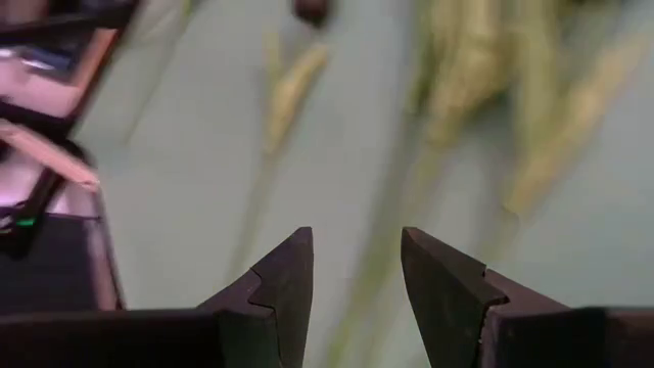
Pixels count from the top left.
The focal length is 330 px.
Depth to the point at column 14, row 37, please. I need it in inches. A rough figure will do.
Somewhere near 16 in.
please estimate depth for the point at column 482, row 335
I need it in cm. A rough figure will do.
It's 6 cm away.
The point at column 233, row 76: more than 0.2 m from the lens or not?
Yes
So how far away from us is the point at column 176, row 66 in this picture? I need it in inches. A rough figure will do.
It's roughly 16 in from the lens.
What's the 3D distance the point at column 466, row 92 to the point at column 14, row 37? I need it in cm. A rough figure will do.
I get 55 cm.
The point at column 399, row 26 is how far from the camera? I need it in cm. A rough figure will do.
It's roughly 23 cm from the lens.
